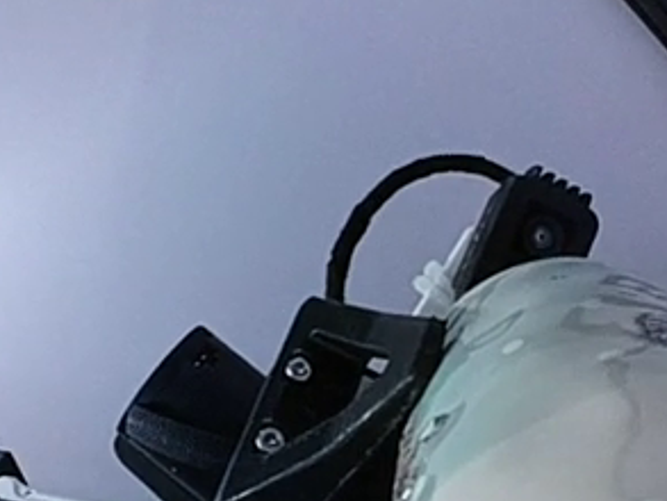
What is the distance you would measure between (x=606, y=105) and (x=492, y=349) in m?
0.660

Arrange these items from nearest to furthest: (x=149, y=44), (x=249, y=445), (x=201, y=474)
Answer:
(x=249, y=445), (x=201, y=474), (x=149, y=44)

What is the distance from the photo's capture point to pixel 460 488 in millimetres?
94

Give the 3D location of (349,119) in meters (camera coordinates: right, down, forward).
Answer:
(0.014, -0.121, 0.718)

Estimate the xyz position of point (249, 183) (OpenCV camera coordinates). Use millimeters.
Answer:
(-77, -62, 714)

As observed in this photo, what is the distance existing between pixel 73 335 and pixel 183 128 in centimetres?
21.8

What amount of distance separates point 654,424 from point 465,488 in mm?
25

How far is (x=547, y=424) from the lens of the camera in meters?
0.093

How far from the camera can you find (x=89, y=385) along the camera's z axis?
708 millimetres

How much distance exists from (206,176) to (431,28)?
25.3 cm

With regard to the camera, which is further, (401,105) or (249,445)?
(401,105)

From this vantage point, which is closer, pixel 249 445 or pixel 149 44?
pixel 249 445

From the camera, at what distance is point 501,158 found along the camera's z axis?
72.5 cm

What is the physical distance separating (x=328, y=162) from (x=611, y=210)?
278 millimetres

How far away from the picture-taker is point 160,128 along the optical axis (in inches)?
27.91

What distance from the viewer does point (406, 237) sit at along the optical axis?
0.719 metres

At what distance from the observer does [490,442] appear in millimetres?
99

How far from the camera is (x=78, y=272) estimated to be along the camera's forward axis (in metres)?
0.707

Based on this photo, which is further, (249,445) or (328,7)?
(328,7)

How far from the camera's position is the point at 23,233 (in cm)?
70.4

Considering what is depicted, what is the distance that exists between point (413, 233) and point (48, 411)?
1.268 feet

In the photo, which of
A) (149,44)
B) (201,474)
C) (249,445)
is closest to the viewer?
(249,445)

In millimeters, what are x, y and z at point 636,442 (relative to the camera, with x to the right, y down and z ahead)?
(33, 21, 80)
